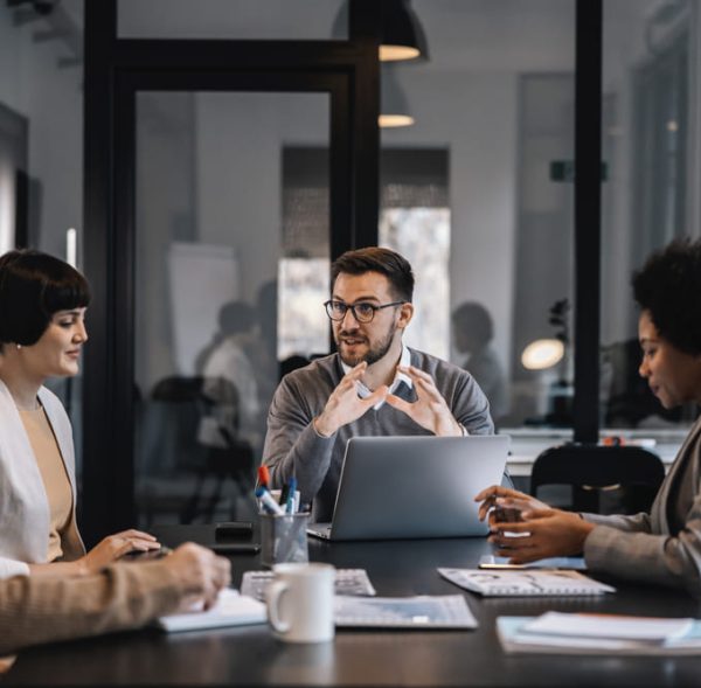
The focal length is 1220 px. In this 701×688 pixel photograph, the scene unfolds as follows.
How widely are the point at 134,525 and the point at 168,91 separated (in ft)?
5.84

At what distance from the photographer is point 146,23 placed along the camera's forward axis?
493cm

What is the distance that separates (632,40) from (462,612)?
364cm

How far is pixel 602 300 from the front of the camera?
499cm

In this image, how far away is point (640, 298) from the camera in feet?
7.67

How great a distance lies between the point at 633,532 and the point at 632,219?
2696 millimetres

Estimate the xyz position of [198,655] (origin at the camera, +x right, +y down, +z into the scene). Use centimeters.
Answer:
(-21, 43, 168)

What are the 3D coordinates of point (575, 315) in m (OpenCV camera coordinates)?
(0.92, -0.11, 4.96)

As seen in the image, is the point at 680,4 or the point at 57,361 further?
the point at 680,4

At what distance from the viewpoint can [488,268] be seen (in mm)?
5000

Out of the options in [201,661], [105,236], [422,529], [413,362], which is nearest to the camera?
[201,661]

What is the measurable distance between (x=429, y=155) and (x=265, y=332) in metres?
0.99

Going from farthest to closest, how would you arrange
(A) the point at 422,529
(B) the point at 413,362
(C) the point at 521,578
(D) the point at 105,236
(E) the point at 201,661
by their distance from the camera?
(D) the point at 105,236 > (B) the point at 413,362 > (A) the point at 422,529 > (C) the point at 521,578 > (E) the point at 201,661

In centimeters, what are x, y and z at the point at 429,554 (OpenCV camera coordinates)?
(17, 44, 256)

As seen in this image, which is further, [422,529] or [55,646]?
[422,529]

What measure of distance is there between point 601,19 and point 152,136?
189 centimetres

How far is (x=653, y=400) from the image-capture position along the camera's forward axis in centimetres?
496

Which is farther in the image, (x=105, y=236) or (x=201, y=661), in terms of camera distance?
(x=105, y=236)

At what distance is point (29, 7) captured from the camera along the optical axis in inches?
198

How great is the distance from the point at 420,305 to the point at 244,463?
0.97 metres

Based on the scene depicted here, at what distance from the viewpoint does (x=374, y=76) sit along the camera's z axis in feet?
16.0

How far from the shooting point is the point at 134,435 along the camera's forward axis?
5.00 metres

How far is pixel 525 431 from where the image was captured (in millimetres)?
4977
